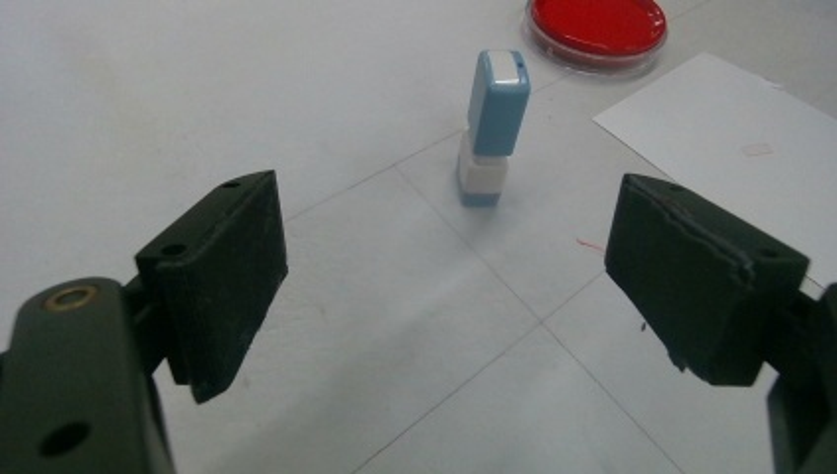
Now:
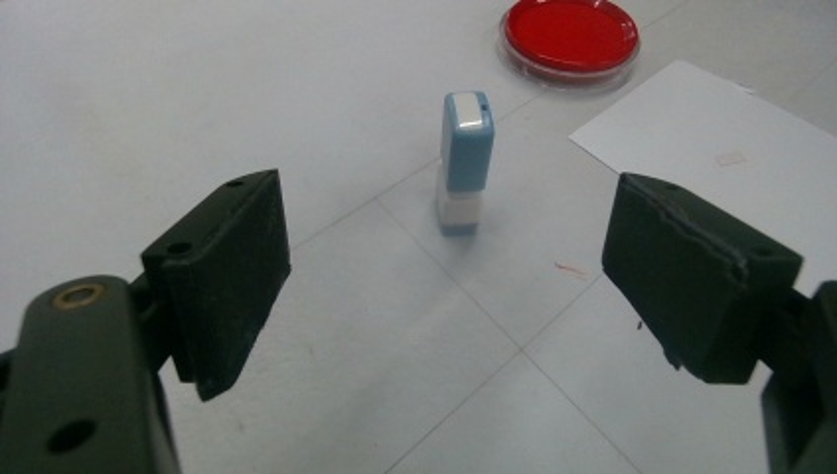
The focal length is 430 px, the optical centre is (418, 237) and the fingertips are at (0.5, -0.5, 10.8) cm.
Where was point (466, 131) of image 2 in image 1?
[502, 87]
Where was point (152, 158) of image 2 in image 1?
[166, 113]
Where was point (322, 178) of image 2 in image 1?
[340, 143]
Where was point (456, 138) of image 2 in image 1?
[490, 94]
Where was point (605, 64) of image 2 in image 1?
[631, 49]
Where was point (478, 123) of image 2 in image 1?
[514, 81]
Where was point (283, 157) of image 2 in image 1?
[300, 120]
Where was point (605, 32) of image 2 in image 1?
[631, 18]
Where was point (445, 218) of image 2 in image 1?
[467, 186]
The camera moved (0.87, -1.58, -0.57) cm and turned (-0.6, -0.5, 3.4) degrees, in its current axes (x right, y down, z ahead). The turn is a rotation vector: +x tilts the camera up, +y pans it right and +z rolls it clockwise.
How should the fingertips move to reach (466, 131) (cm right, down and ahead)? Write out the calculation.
In image 1: (502, 87)
Lens distortion: small
With the camera's turn undone = (502, 87) rotated by (0.6, 0.5, -3.4) degrees = (497, 77)
Shift in y = 77 - 131 = -54 px
Pixels from centre = 77 - 237 = -160 px
Depth = (focal length * move down - pixels from centre * move ahead) / shift = (430 * (-1.58) - (-160) * (-0.57)) / (-54) = (-679.4 - 91.2) / (-54) = -770.6 / (-54) = 14.3 cm
Right of the camera = (x - centre x) * depth / focal length = (466 - 418) * 14.3 / 430 = 1.6 cm
Down from the camera = (y - centre y) * depth / focal length = (131 - 237) * 14.3 / 430 = -3.5 cm
From the fingertips = (right, down, depth) - fingertips = (1.6, -3.5, 14.3) - (0.5, -0.5, 10.8) = (1.1, -3.0, 3.5) cm
If I closed now, would that point be between the fingertips? no
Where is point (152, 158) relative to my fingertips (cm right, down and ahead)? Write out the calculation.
In image 1: (166, 113)
Lens distortion: small
With the camera's turn undone = (166, 113) rotated by (0.6, 0.5, -3.4) degrees = (163, 124)
Shift in y = 124 - 158 = -34 px
Pixels from centre = 124 - 237 = -113 px
Depth = (focal length * move down - pixels from centre * move ahead) / shift = (430 * (-1.58) - (-113) * (-0.57)) / (-34) = (-679.4 - 64.41) / (-34) = -743.81 / (-34) = 21.9 cm
Right of the camera: about -13.7 cm
Down from the camera: about -4.0 cm
From the fingertips = (right, down, depth) - fingertips = (-13.7, -4.0, 21.9) - (0.5, -0.5, 10.8) = (-14.2, -3.5, 11.1) cm
If I closed now, would that point be between the fingertips? no
